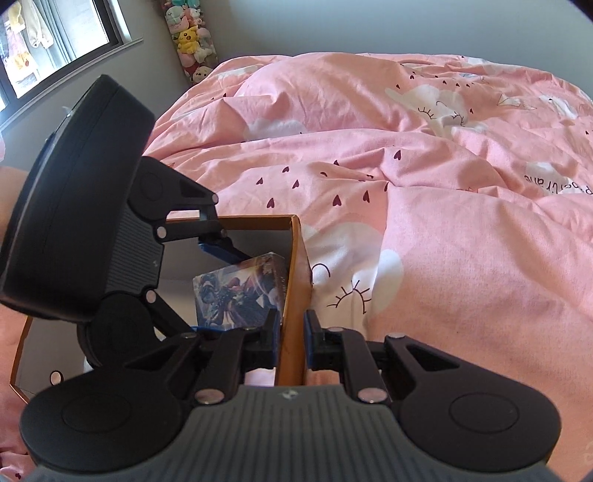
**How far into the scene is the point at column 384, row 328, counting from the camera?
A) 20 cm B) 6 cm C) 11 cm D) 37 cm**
A)

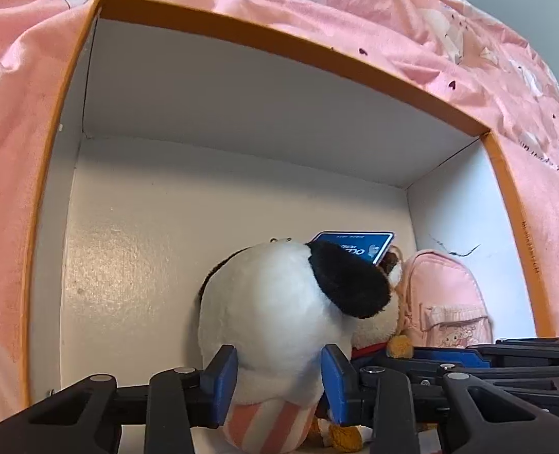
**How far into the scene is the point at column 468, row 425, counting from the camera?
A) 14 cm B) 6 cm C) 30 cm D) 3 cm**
B)

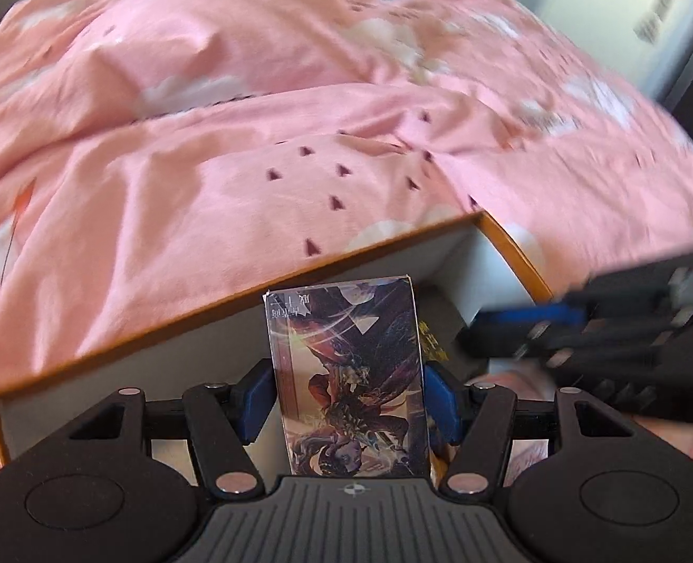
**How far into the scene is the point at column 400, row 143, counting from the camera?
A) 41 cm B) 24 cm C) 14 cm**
A)

